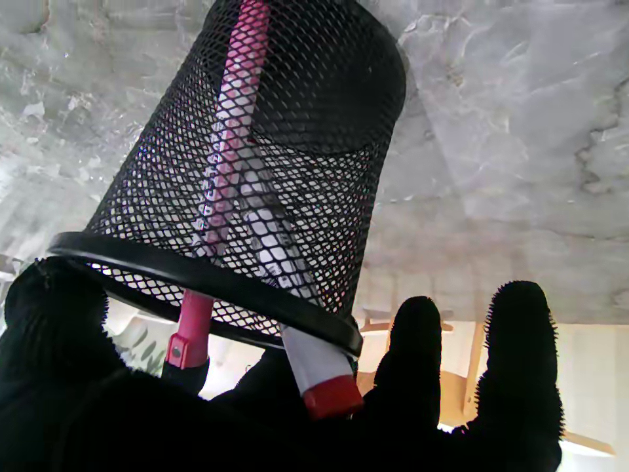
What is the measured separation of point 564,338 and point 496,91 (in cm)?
33.1

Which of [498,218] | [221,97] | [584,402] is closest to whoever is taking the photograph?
[221,97]

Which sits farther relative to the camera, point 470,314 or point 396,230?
point 470,314

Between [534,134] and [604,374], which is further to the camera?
[604,374]

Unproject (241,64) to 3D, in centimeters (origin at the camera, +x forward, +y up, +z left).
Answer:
(9.6, 4.6, 2.0)

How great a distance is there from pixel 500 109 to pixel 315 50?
8.1cm

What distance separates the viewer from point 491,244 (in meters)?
0.244

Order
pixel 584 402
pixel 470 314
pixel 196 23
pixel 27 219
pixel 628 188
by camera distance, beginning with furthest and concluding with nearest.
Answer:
pixel 27 219 → pixel 470 314 → pixel 584 402 → pixel 628 188 → pixel 196 23

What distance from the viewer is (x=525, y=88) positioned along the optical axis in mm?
130

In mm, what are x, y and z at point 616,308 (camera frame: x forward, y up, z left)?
(299, -60, -251)

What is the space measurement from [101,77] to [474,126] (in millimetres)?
173

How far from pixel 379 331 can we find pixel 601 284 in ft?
0.994

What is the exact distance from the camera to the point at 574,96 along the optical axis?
0.129 m

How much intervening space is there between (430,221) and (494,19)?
0.136 metres

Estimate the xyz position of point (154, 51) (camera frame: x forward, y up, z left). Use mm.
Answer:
(149, 77, 67)

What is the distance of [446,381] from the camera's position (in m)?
0.406

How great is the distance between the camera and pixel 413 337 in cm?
11.6

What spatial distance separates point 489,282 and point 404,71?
233 mm

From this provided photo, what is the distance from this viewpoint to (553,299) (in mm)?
310

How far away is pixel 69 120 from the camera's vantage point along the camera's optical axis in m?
0.210

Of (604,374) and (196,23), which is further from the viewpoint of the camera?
(604,374)

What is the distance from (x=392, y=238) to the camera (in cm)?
26.7

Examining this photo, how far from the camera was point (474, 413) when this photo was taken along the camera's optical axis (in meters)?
0.368
